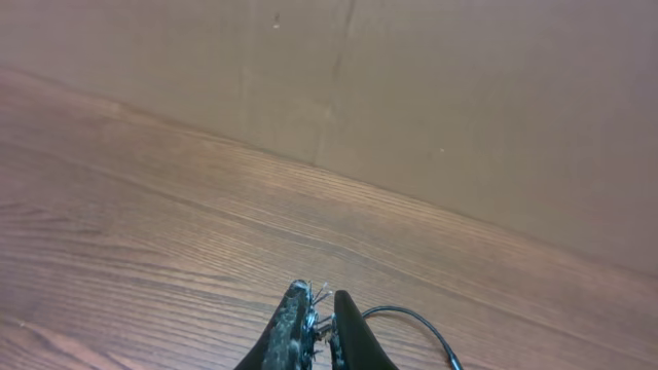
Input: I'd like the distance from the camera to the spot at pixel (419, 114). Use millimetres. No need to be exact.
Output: 495 millimeters
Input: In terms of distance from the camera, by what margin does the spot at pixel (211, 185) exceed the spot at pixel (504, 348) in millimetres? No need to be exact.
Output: 105 millimeters
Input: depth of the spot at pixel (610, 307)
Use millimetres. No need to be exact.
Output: 498 millimeters
